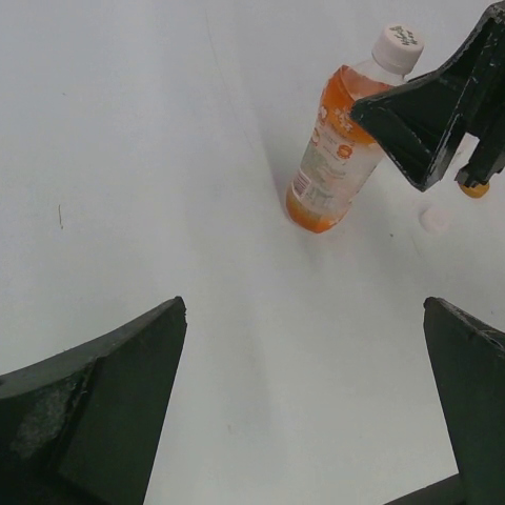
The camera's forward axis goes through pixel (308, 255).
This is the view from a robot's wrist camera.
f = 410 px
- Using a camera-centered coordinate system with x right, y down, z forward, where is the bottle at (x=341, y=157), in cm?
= (2.6, -7.9, 33.1)
